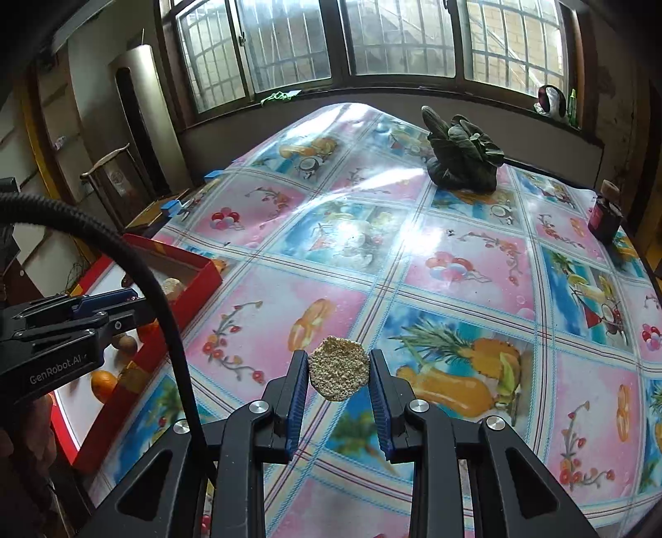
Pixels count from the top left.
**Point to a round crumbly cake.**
column 339, row 369

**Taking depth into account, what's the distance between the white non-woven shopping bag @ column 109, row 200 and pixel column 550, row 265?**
No white non-woven shopping bag in view, so I can't say.

